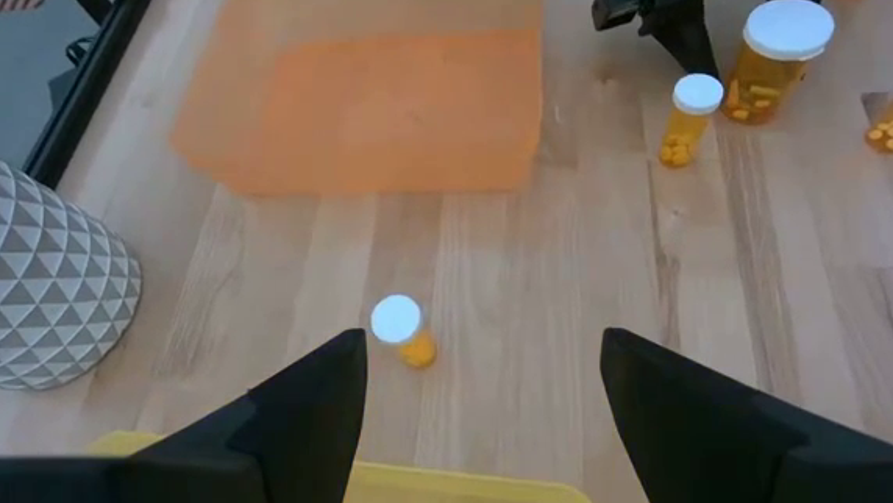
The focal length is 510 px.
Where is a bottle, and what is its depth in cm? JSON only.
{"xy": [789, 25], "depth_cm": 29.5}
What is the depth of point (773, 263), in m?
0.30
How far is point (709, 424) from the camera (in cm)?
7.0
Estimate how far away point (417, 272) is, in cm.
34.1
